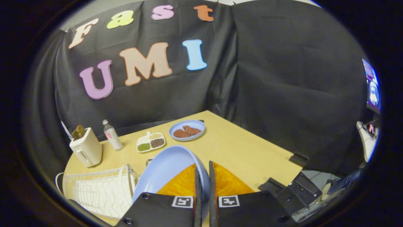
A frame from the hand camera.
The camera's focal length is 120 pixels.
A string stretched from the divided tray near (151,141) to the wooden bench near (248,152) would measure 0.476 m.
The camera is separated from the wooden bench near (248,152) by 0.470 m.
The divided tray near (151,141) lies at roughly 0.581 m from the camera.
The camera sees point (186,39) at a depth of 0.824 m.
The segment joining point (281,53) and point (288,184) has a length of 0.945 m.
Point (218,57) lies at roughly 0.941 m from the camera.
